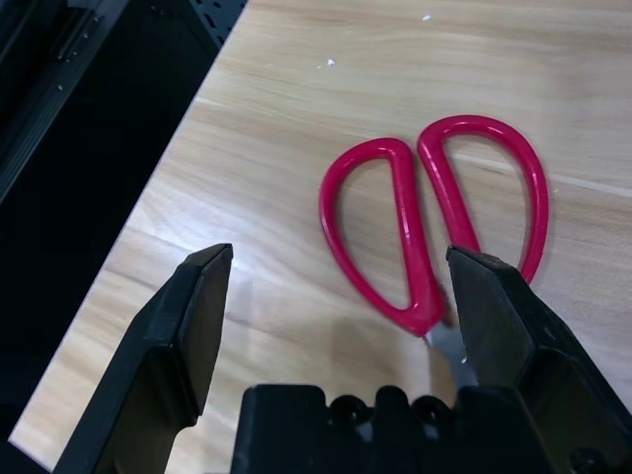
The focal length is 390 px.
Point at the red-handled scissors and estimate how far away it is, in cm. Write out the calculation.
Position in the image: (425, 311)
Edges: (332, 251), (423, 232)
Size in the image = √((423 − 332)² + (251 − 232)²) = 93 px
Real size ≈ 3.7 cm
Distance = focal length × real size / size in the image = 390 × 3.7 / 93 = 15.5 cm
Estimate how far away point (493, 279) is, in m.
0.099
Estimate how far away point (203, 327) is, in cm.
9.6
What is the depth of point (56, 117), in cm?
41.4
